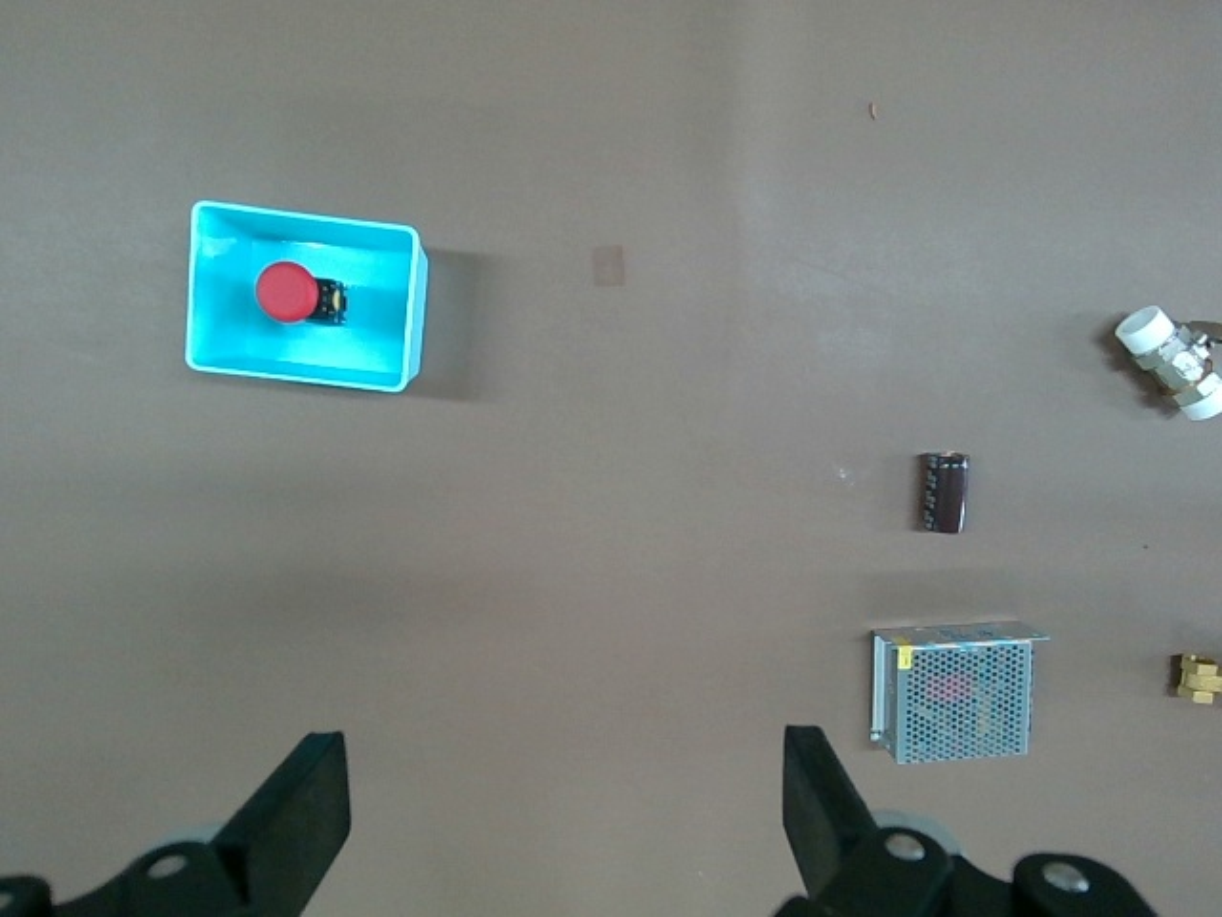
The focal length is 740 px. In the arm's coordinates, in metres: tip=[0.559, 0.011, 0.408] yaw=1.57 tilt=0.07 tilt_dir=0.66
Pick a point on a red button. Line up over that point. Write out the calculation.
Red button: pixel (287, 287)
Going straight down, the gripper lands at: (581, 470)
Offset right in the image ≈ -0.185 m
Offset up in the image ≈ 0.136 m
Image right, in the arm's axes = (cos(yaw), sin(yaw)) = (cos(1.57), sin(1.57)) = (0.001, 1.000)
Image up, in the arm's axes = (-sin(yaw), cos(yaw)) = (-1.000, 0.001)
Move = offset right × image right + offset up × image up = -0.185 × (0.001, 1.000) + 0.136 × (-1.000, 0.001) = (-0.136, -0.185) m
New position = tip + move = (0.559, 0.011) + (-0.136, -0.185) = (0.423, -0.174) m
Length of the move = √((-0.136)² + (-0.185)²) = 0.230 m
Already lined up (within 0.02 m)? 0.230 ≥ 0.02, so no
